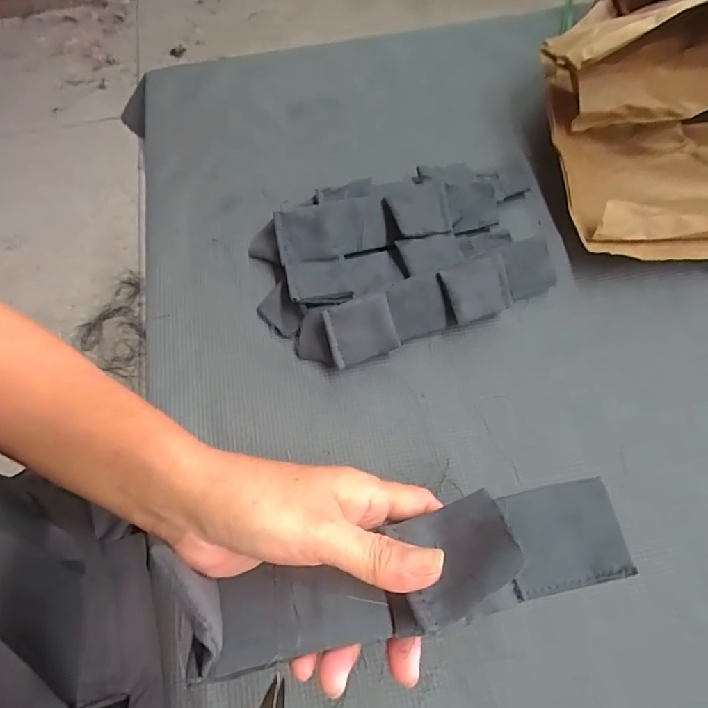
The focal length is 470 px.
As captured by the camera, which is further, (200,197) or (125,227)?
(125,227)

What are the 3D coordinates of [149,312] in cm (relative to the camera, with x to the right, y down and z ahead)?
(-17.5, -3.5, 40.2)

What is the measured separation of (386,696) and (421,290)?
0.267m

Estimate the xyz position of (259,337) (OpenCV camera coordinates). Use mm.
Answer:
(-78, -14, 388)

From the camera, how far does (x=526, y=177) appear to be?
44.6cm

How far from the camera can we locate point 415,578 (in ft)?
0.623

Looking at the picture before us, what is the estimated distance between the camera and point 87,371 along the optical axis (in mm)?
237

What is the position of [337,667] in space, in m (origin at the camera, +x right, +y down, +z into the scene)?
(-0.007, 0.126, 0.189)

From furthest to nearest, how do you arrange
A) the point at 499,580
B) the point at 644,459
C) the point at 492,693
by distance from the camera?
the point at 644,459
the point at 492,693
the point at 499,580

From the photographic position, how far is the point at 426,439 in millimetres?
348

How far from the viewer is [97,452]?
208 millimetres

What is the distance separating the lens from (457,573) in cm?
19.4

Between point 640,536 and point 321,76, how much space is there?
20.62 inches

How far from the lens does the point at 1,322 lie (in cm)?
24.7

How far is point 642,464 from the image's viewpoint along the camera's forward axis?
13.04 inches

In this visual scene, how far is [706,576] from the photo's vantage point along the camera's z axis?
0.308 meters

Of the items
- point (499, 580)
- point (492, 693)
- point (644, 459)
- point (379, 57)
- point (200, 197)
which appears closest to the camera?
point (499, 580)

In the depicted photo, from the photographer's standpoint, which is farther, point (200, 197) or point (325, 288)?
point (200, 197)

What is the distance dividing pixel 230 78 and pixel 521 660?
603mm

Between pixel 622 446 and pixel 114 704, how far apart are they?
0.352 metres

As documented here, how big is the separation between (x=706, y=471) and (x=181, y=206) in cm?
48.6

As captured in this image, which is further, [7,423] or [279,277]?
[279,277]

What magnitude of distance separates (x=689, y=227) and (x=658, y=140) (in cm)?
14.4
